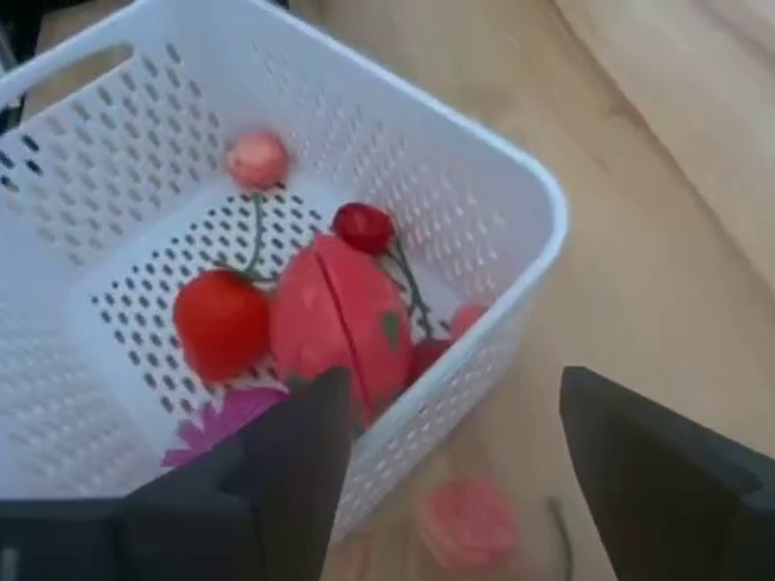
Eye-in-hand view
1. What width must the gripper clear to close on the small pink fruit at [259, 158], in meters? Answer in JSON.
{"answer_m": 0.027}
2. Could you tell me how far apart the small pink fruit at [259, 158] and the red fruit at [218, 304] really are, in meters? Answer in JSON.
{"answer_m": 0.088}
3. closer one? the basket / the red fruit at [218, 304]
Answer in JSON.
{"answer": "red fruit"}
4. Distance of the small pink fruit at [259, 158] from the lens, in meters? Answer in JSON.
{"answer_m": 0.243}
